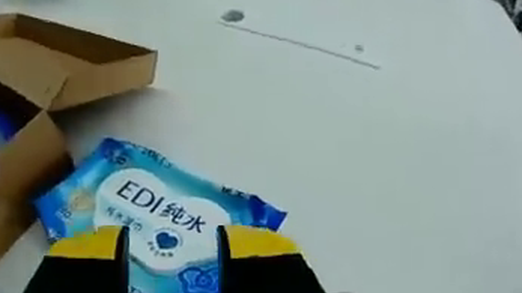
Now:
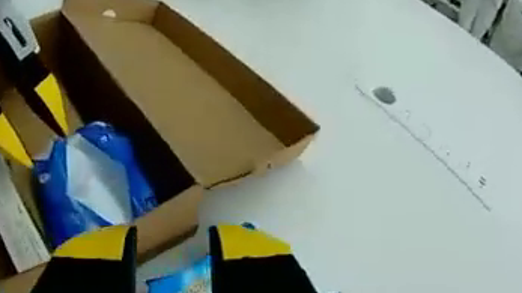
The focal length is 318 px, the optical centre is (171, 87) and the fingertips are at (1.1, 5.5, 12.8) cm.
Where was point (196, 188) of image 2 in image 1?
[43, 114]
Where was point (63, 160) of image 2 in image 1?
out of view
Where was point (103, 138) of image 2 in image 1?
out of view
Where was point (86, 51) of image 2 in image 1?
out of view
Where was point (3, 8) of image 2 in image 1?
out of view
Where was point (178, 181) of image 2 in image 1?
[31, 115]
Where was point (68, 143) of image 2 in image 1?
out of view
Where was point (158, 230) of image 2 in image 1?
[25, 157]
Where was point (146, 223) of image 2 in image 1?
[11, 151]
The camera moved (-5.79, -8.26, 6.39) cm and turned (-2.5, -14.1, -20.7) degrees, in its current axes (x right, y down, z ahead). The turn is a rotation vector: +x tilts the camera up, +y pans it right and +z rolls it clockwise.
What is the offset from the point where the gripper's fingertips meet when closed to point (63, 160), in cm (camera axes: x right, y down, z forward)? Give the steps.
In image 1: out of view, so can't triangulate
Depth ≈ 24.9 cm
Right of the camera ≈ -8.9 cm
Down from the camera ≈ 6.0 cm
From the fingertips = (right, down, depth) - fingertips = (-8.9, 6.0, 24.9) - (1.1, 5.5, 12.8) = (-10.0, 0.5, 12.1) cm
Would closing now pinch that exact spot? no
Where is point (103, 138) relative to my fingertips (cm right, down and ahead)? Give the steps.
In image 1: out of view, so can't triangulate
Depth ≈ 26.6 cm
Right of the camera ≈ -5.9 cm
Down from the camera ≈ 4.4 cm
From the fingertips = (right, down, depth) - fingertips = (-5.9, 4.4, 26.6) - (1.1, 5.5, 12.8) = (-7.0, -1.1, 13.8) cm
Would closing now pinch that exact spot? no
